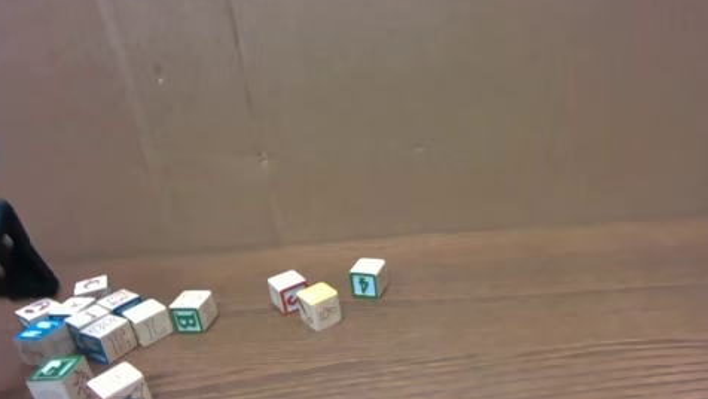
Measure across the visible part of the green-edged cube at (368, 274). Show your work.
Real span: about 4.0 cm
Edges: (368, 259), (368, 298)
Span in pixels = 298 - 259 = 39 px
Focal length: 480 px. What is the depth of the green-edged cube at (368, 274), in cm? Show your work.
Distance = focal length * real span / span in pixels = 480 * 4.0 / 39 = 49.2 cm
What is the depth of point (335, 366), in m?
0.406
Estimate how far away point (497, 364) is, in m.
0.391
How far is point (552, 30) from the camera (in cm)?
53.1
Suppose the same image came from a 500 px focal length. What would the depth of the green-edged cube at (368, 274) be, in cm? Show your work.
Distance = focal length * real span / span in pixels = 500 * 4.0 / 39 = 51.3 cm
